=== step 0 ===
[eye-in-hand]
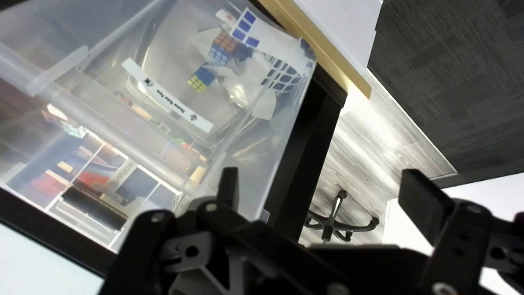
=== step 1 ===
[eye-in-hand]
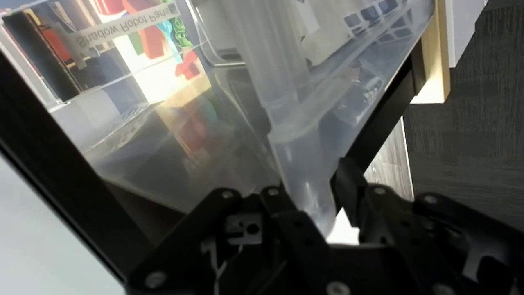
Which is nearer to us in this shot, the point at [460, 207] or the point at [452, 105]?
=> The point at [460, 207].
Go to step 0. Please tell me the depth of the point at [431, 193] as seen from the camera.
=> 13.3 centimetres.
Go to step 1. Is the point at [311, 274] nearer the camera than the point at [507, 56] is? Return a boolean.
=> True
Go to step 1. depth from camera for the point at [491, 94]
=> 116.0 centimetres.
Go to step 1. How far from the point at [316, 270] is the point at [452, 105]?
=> 144.5 centimetres.
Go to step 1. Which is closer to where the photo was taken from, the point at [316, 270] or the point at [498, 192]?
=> The point at [316, 270].
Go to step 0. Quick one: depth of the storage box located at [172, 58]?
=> 32.0 centimetres.
